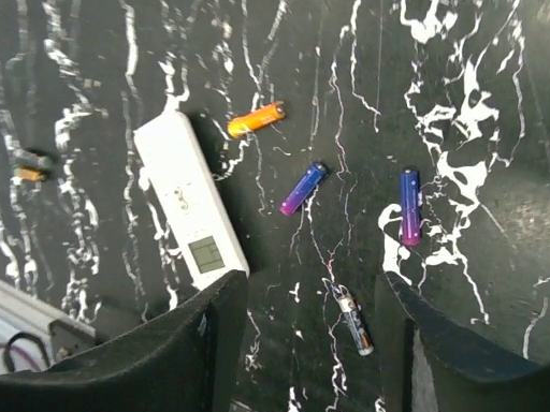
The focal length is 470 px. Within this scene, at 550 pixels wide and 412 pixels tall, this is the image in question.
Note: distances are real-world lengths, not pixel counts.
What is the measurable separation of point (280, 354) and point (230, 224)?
0.366 feet

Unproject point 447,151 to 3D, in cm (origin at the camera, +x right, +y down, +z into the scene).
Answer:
(9.6, -3.0, 25.0)

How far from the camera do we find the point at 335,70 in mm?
277

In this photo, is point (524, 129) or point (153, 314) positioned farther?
point (153, 314)

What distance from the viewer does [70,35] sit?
405 millimetres

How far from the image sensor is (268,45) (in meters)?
0.299

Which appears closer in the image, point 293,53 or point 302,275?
point 293,53

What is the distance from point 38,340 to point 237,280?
54.0 centimetres

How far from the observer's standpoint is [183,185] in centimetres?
34.5

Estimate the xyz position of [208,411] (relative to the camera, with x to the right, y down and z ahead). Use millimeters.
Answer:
(-14, 45, 101)

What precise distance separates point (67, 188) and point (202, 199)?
193 millimetres

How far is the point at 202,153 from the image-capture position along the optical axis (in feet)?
1.121

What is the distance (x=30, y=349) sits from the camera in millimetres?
596

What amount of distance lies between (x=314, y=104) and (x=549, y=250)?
160 mm

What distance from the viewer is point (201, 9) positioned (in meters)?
0.322

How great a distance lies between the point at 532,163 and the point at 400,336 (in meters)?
0.179

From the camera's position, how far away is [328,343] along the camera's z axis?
334 millimetres

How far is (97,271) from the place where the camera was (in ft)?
1.566

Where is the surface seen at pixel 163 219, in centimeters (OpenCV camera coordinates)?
(-9.0, 1.2, 40.0)

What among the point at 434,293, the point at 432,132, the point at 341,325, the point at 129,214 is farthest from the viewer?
the point at 129,214

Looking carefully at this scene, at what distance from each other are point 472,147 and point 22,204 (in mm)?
465

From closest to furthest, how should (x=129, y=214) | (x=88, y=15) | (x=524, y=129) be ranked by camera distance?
(x=524, y=129) → (x=88, y=15) → (x=129, y=214)

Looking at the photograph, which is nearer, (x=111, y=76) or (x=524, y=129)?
(x=524, y=129)
